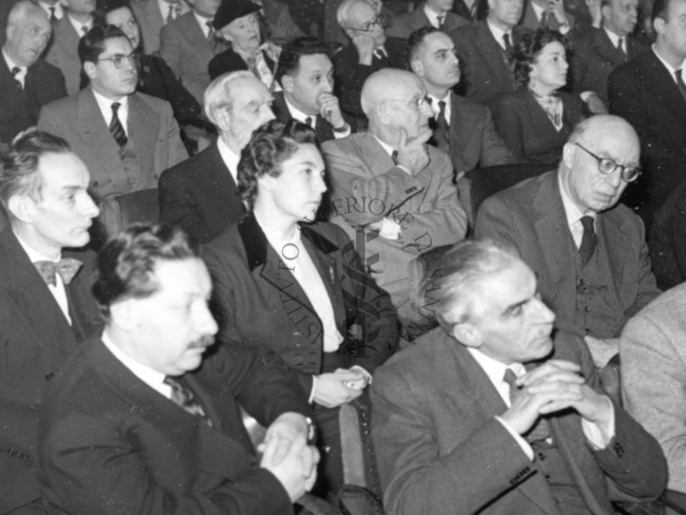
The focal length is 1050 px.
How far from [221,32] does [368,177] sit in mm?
2645

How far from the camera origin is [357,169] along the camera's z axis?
4007 millimetres

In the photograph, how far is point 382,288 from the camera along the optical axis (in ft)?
12.1

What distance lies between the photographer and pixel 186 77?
683 centimetres

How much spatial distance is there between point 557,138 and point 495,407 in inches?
124

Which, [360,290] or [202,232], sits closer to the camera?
[360,290]

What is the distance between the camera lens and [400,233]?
386 centimetres

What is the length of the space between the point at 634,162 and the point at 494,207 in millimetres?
506

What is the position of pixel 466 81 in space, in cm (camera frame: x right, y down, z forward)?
(79, -113, 672)

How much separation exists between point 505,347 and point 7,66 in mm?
4493

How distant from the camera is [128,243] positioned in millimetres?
1992

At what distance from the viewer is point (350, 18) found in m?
6.27

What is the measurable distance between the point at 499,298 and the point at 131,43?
13.4 ft

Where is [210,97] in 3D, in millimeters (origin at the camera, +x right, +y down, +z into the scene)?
(-530, -636, 4205)

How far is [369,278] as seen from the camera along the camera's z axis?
3.33 meters

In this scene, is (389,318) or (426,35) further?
(426,35)

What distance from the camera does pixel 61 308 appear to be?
8.84ft

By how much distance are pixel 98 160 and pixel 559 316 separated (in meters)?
2.43

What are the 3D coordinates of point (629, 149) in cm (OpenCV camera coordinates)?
(96, -36, 349)

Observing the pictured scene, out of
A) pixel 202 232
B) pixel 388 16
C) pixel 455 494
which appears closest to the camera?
pixel 455 494

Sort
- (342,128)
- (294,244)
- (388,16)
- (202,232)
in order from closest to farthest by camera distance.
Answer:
(294,244)
(202,232)
(342,128)
(388,16)

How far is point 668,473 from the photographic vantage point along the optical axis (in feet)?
7.67

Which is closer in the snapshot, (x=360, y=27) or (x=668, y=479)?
(x=668, y=479)
